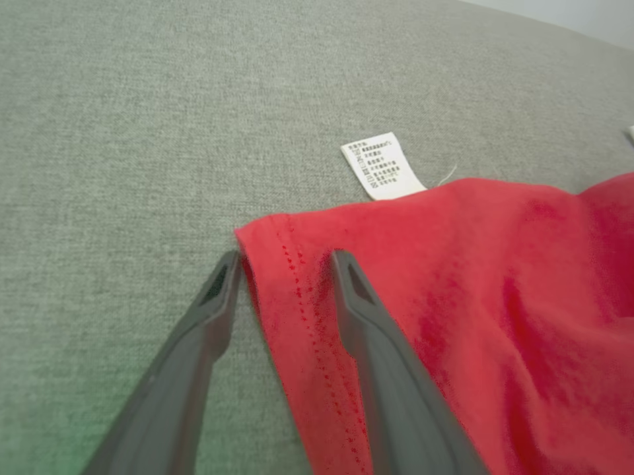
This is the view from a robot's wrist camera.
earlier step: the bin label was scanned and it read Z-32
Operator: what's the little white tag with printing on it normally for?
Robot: it usually gives printed info about the item it's attached to, like care instructions.
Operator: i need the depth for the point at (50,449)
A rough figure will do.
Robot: 3 in
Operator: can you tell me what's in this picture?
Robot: a red piece of fabric with a stitched edge and a small white printed tag lies on a grey-green surface, with two dark gripper fingers at its corner.
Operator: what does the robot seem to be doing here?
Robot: grasping the corner of a cloth
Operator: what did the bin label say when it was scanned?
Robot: the bin label read Z-32.
